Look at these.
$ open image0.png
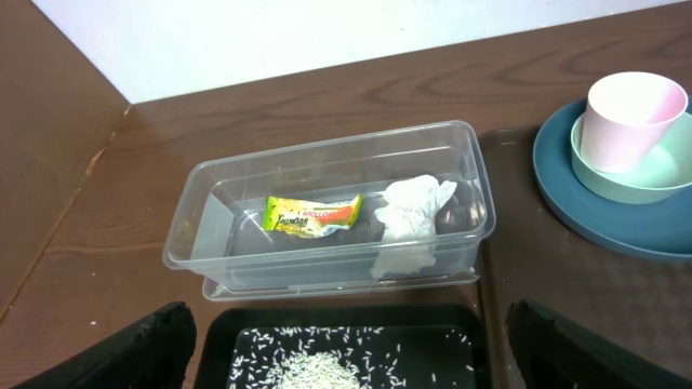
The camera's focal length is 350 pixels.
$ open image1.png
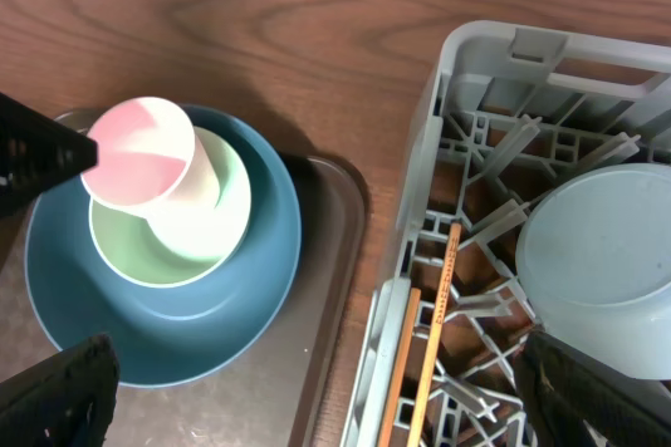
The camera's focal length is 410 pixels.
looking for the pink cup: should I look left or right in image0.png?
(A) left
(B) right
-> B
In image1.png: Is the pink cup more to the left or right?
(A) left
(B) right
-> A
